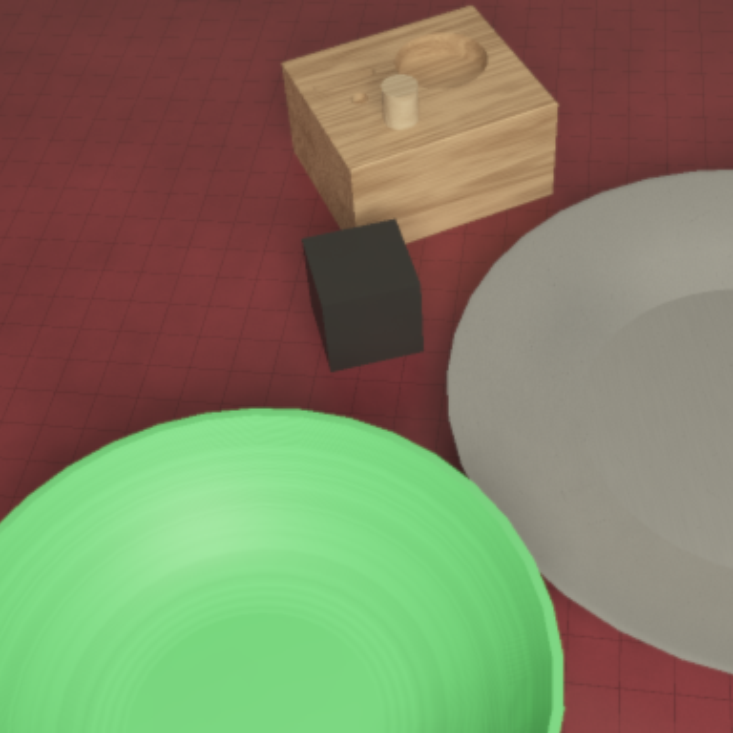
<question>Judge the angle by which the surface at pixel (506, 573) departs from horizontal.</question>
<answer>About 61°.</answer>
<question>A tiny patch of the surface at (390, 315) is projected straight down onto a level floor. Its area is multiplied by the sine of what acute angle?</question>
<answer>About 0°.</answer>
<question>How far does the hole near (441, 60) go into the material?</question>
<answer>About 1 cm.</answer>
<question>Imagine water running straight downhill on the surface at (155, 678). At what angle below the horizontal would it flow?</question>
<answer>About 1°.</answer>
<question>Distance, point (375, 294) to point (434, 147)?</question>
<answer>About 8 cm.</answer>
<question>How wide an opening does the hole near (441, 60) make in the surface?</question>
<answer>About 4 cm.</answer>
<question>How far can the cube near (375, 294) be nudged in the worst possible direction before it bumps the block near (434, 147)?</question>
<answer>About 2 cm.</answer>
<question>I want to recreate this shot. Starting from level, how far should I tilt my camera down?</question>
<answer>About 49°.</answer>
